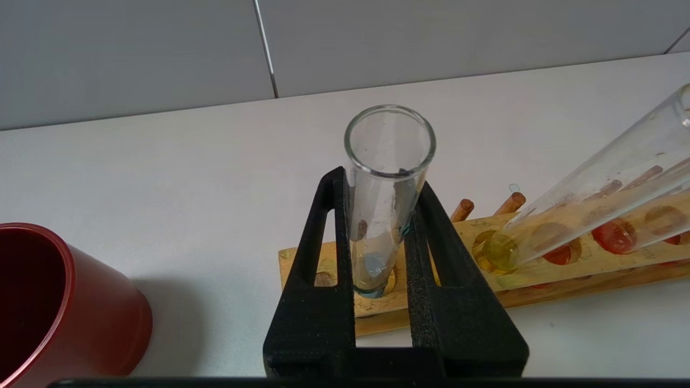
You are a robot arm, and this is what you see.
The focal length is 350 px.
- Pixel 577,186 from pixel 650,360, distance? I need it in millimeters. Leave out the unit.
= 201
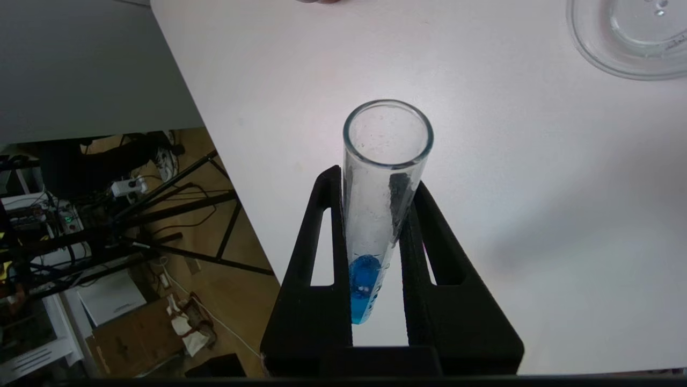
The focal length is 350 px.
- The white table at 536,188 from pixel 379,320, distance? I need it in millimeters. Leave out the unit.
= 207
